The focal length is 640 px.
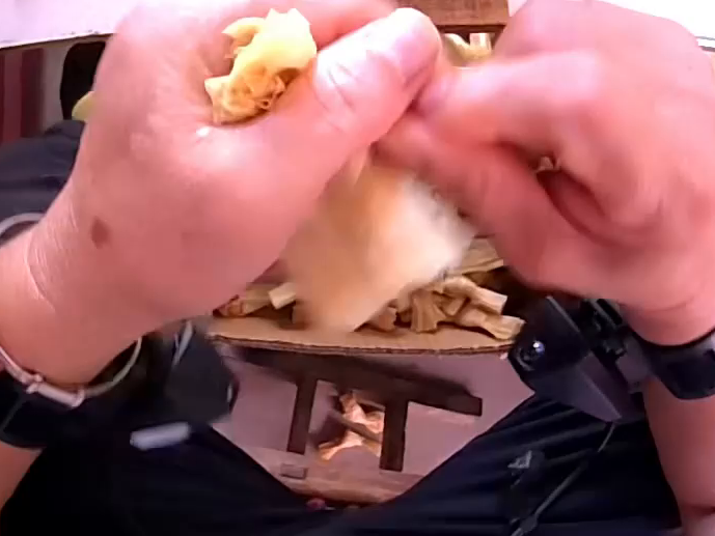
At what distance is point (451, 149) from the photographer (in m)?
0.151

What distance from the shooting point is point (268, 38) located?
12.0 cm

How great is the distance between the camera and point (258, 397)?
0.721 m

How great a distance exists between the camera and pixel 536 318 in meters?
0.246

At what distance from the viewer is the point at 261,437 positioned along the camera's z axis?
27.99 inches

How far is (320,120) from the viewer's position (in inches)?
5.14

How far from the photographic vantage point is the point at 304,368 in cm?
71.3

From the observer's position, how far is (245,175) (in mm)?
127

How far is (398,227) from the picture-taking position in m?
0.153
